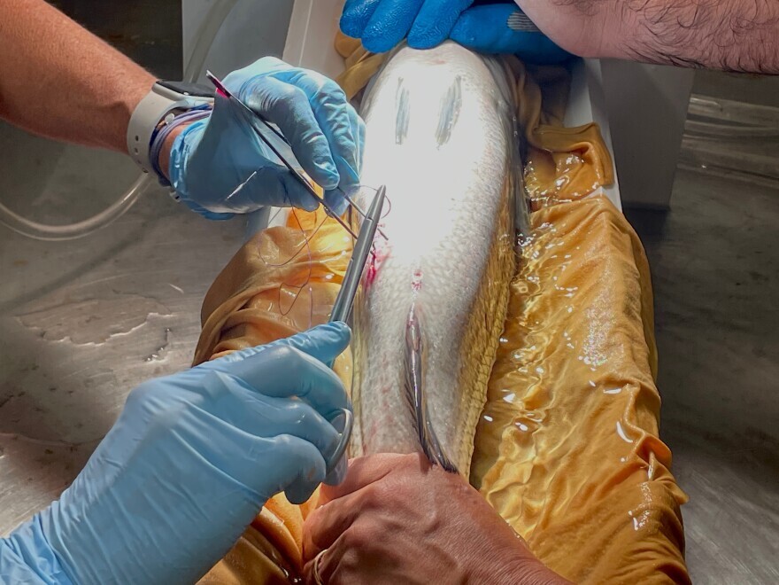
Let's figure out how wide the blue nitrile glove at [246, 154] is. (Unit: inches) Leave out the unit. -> 3.8
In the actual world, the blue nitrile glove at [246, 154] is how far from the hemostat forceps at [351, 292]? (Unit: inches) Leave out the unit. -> 5.5
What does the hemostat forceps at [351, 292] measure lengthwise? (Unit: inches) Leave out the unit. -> 6.7
